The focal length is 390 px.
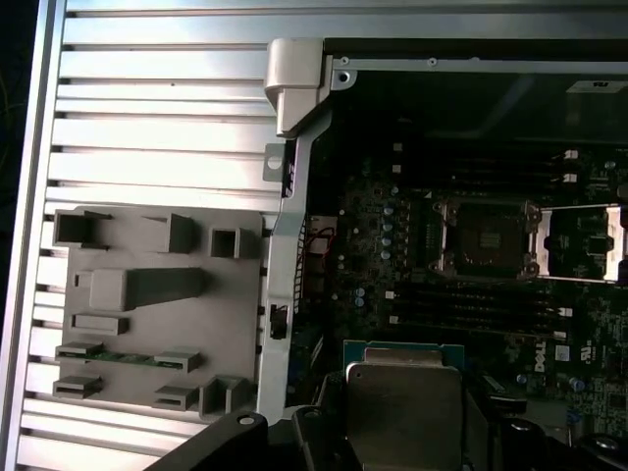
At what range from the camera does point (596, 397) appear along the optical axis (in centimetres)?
32.4

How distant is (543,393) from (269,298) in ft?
0.87

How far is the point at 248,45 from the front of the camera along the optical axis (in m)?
0.39

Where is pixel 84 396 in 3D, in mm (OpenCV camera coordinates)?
(-218, 147, 368)

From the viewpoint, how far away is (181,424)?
1.254ft

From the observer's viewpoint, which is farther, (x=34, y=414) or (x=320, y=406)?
(x=34, y=414)

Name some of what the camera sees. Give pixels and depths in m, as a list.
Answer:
- thin green memory stick (128, 359): 0.378 m
- socket (487, 236): 0.343 m
- cpu (403, 407): 0.142 m

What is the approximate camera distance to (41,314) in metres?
0.40

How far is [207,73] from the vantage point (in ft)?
1.30

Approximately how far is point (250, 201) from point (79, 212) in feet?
0.53

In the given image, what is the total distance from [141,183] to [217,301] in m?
0.14

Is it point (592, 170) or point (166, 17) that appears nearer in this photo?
point (592, 170)

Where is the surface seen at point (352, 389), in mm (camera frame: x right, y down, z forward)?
(15, 54, 143)

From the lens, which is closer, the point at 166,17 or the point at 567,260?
the point at 567,260

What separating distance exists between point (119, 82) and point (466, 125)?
13.71 inches

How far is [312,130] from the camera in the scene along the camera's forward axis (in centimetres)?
23.8

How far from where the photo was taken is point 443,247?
0.34 meters

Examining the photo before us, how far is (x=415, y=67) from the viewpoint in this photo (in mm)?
218
